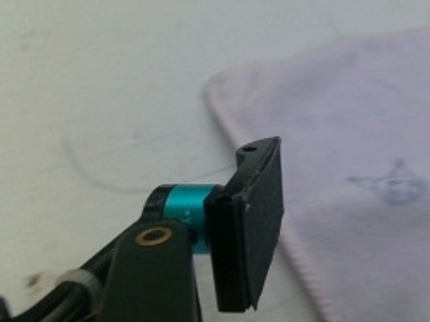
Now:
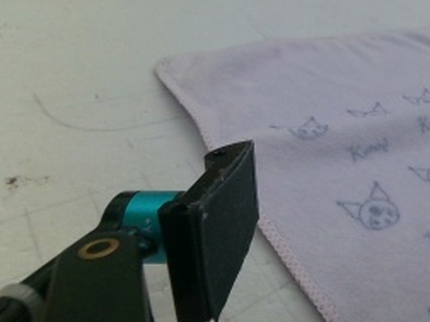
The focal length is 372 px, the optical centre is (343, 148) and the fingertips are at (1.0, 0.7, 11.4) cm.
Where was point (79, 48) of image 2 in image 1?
[116, 62]
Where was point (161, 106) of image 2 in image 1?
[213, 148]
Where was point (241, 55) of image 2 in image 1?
[308, 65]
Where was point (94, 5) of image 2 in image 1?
out of view
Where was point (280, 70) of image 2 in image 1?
[356, 87]
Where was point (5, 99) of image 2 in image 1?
[30, 148]
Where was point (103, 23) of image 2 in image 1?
[144, 22]
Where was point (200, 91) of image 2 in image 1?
[260, 124]
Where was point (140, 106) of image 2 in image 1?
[188, 149]
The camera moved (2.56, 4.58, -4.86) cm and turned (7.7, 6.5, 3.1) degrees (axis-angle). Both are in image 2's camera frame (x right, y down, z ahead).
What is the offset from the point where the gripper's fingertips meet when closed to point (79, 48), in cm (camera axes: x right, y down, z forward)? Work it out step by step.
In image 1: (116, 62)
Lens distortion: small
Corrected for the turn = (116, 62) rotated by (-7.7, -6.5, -3.1) degrees = (56, 123)
Disparity in y = 123 - 48 = 75 px
Pixels from centre = 123 - 148 = -25 px
Depth = (focal length * move down - pixels from centre * move ahead) / disparity = (372 * 4.58 - (-25) * (-4.86)) / 75 = (1703.76 - 121.5) / 75 = 1582.26 / 75 = 21.1 cm
Right of the camera: about -15.2 cm
Down from the camera: about -5.7 cm
Offset = (right, down, depth) - fingertips = (-15.2, -5.7, 21.1) - (1.0, 0.7, 11.4) = (-16.2, -6.4, 9.7) cm
Is that point where the fingertips would close? no
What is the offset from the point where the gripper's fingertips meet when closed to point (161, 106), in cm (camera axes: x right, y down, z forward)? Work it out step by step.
In image 1: (213, 148)
Lens distortion: small
Corrected for the turn = (213, 148) rotated by (-7.7, -6.5, -3.1) degrees = (163, 208)
Disparity in y = 208 - 106 = 102 px
Pixels from centre = 208 - 148 = 60 px
Depth = (focal length * move down - pixels from centre * move ahead) / disparity = (372 * 4.58 - 60 * (-4.86)) / 102 = (1703.76 - (-291.6)) / 102 = 1995.36 / 102 = 19.6 cm
Right of the camera = (x - centre x) * depth / focal length = (161 - 343) * 19.6 / 372 = -9.6 cm
Down from the camera = (y - centre y) * depth / focal length = (106 - 148) * 19.6 / 372 = -2.2 cm
Offset = (right, down, depth) - fingertips = (-9.6, -2.2, 19.6) - (1.0, 0.7, 11.4) = (-10.6, -2.9, 8.2) cm
Is that point where the fingertips would close? no
